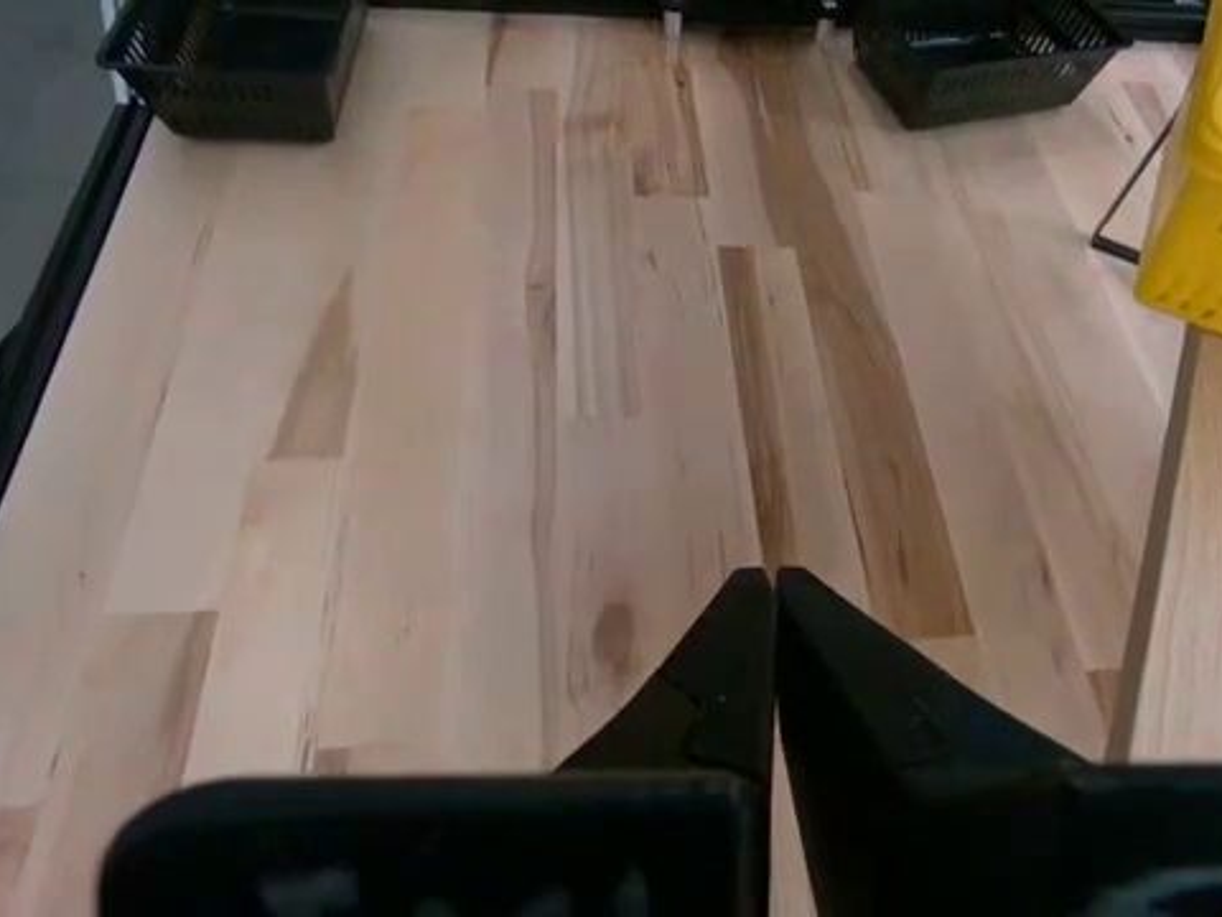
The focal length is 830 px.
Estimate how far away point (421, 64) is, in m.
0.525
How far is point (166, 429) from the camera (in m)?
0.370
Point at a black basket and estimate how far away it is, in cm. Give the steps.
Position in the image: (925, 64)
Edge pixels: (859, 63), (1106, 63)
Span in pixels = 1106 - 859 = 247 px
Physical span ~ 16.0 cm
Depth = focal length * physical span / span in pixels = 830 * 16.0 / 247 = 53.8 cm
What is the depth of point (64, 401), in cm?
37.3
